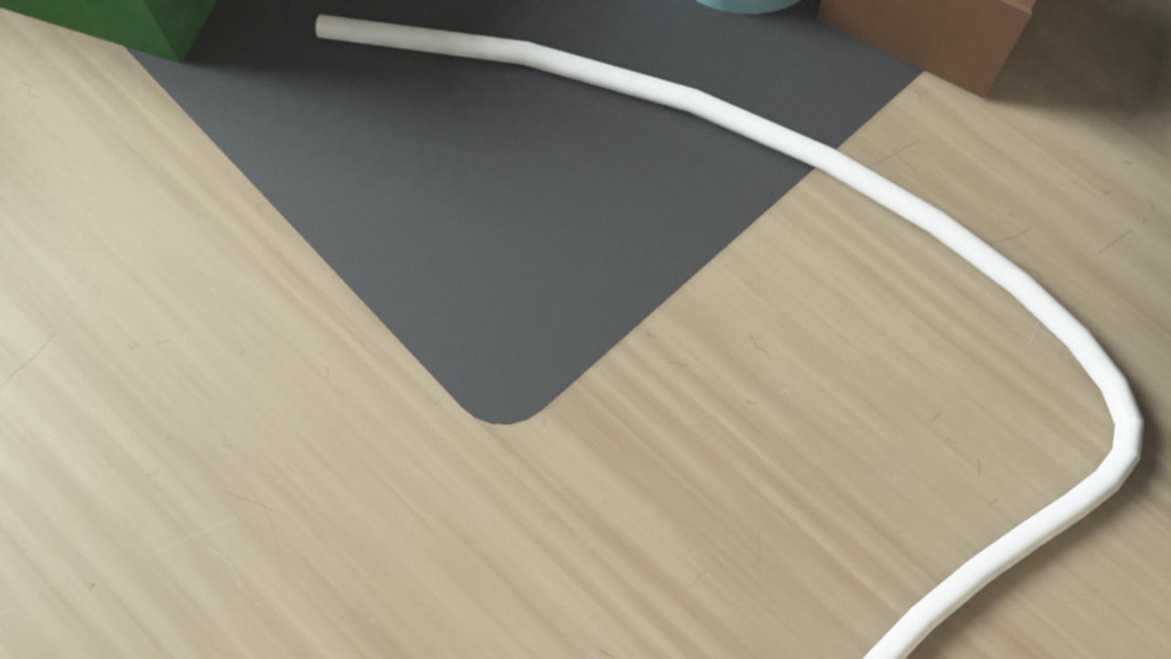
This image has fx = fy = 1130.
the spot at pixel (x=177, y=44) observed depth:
29.8 centimeters.
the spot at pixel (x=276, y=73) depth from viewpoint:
30.1 centimeters.
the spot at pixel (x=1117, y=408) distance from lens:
26.0 centimeters.
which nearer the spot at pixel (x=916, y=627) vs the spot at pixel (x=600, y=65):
The spot at pixel (x=916, y=627).
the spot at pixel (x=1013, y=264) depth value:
27.2 centimeters.
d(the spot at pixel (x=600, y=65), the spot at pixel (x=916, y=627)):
15.7 centimeters.
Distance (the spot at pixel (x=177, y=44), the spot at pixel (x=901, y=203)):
19.1 centimeters.
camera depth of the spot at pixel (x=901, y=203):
27.9 centimeters.
